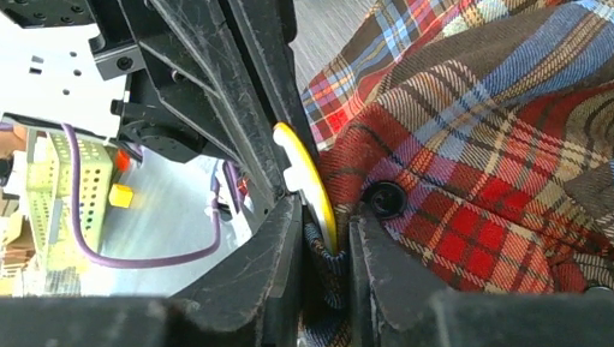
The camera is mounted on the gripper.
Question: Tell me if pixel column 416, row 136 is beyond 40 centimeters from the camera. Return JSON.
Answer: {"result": false}

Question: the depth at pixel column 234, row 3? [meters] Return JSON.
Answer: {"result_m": 0.149}

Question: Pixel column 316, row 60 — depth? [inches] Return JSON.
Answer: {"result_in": 19.4}

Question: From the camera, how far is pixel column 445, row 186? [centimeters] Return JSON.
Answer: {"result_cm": 15.8}

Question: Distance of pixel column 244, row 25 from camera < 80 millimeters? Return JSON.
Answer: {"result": false}

